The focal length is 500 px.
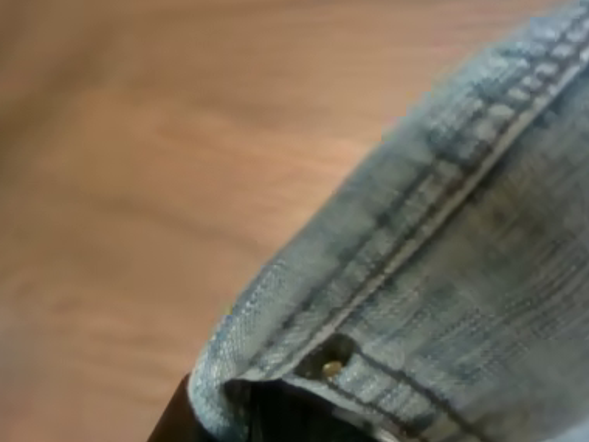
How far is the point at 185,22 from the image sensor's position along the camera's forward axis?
0.34 meters

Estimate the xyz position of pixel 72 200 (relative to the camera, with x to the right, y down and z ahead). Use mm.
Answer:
(-174, -16, 375)

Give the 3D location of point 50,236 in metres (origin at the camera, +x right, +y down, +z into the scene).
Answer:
(-0.196, 0.013, 0.383)

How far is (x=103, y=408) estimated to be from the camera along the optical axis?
1.206 feet

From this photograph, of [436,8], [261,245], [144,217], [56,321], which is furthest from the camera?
[56,321]

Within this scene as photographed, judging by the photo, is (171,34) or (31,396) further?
(31,396)

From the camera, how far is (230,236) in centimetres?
33.0

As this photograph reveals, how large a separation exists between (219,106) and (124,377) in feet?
0.69

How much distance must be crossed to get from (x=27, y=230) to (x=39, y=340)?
0.300 ft

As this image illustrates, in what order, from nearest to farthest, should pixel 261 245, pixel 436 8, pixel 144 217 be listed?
1. pixel 436 8
2. pixel 261 245
3. pixel 144 217

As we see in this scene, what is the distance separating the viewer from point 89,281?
371 millimetres

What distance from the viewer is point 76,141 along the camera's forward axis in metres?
0.37

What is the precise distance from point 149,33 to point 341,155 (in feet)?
0.55

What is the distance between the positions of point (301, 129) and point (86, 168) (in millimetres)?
174

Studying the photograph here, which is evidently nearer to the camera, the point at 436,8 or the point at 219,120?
the point at 436,8

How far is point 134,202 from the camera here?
0.36 metres

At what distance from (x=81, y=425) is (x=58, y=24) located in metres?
0.32

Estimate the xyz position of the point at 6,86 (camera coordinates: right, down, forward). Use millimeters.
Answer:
(-243, -115, 397)

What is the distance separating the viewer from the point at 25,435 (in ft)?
1.30

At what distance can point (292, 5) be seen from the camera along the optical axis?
12.39 inches

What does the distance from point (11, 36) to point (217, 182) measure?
23.5cm

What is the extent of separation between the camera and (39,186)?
38.6 centimetres

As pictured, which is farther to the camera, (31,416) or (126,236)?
(31,416)
